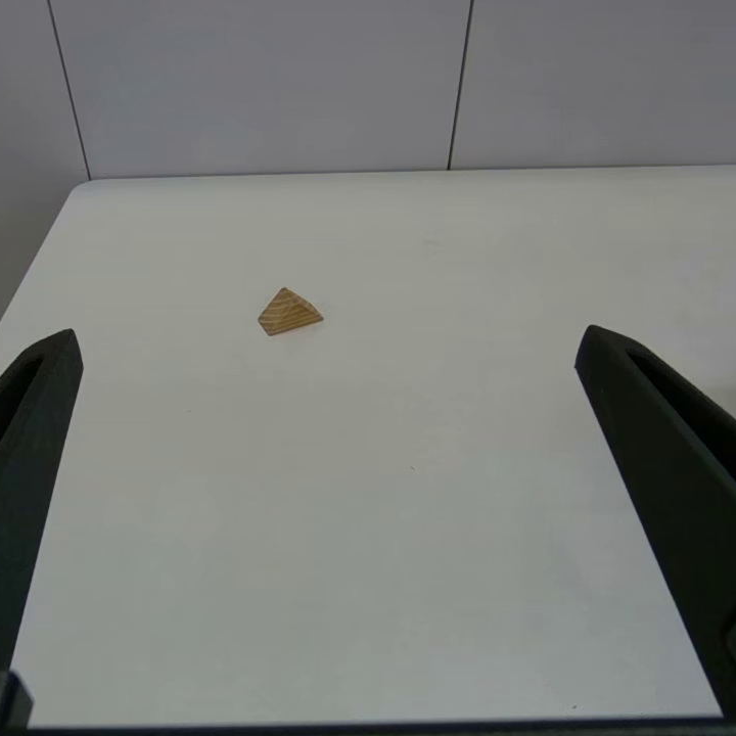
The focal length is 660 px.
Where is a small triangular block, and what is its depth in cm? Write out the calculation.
Position in the image: (287, 313)
Opposite edges: (258, 317), (308, 302)
Span in pixels = sqrt((308 - 258)^2 + (317 - 302)^2) = 52 px
Physical span: about 4.2 cm
Depth = focal length * physical span / span in pixels = 660 * 4.2 / 52 = 53.3 cm
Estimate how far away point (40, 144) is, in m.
0.71
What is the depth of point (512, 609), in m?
0.34
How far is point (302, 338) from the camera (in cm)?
51.0
